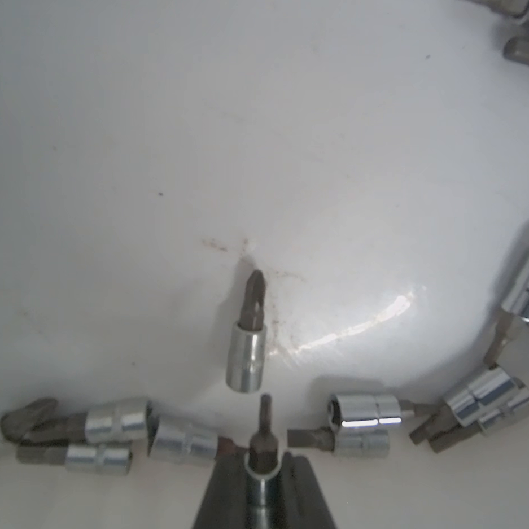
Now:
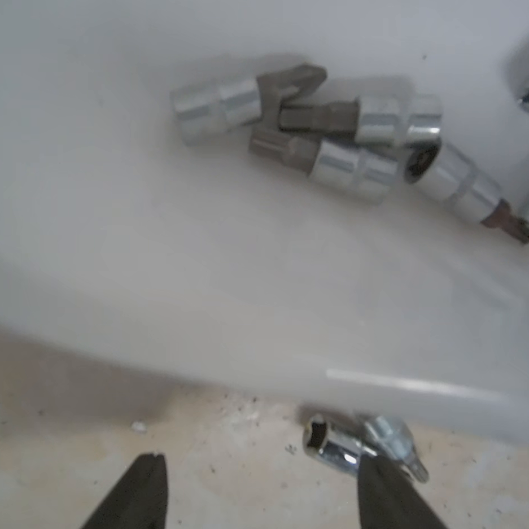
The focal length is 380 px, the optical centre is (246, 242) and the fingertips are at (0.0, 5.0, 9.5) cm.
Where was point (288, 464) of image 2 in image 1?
out of view
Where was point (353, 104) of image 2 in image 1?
[84, 416]
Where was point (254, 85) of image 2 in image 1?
out of view
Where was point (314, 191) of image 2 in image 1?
[79, 475]
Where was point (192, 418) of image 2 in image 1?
out of view
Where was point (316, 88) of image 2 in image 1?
[54, 410]
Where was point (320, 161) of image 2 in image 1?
[69, 461]
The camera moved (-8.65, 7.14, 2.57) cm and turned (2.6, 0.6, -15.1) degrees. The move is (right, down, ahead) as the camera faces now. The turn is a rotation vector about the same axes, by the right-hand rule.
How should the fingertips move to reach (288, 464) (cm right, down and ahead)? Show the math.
In image 1: out of view, so can't triangulate
Depth ≈ 11.2 cm
Right of the camera ≈ 1.2 cm
Down from the camera ≈ 6.1 cm
Offset = (right, down, depth) - fingertips = (1.2, 6.1, 11.2) - (0.0, 5.0, 9.5) = (1.2, 1.1, 1.7) cm
Would closing now pinch that exact spot? maybe
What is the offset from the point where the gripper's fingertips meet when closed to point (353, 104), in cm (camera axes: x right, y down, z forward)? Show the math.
In image 1: (84, 416)
Lens distortion: small
Without the rotation = (84, 416) rotated by (-2.6, -0.6, 15.1) degrees = (33, 388)
Disparity in x = 33 - 353 = -320 px
Pixels from centre = 33 - 246 = -213 px
Depth = (focal length × move right - pixels from centre × move ahead) / disparity = (380 × (-8.65) - (-213) × 2.57) / (-320) = (-3287 - (-547.41)) / (-320) = -2739.59 / (-320) = 8.6 cm
Right of the camera ≈ 2.4 cm
Down from the camera ≈ -2.9 cm
Offset = (right, down, depth) - fingertips = (2.4, -2.9, 8.6) - (0.0, 5.0, 9.5) = (2.4, -7.9, -0.9) cm
Would closing now pinch that exact spot? no
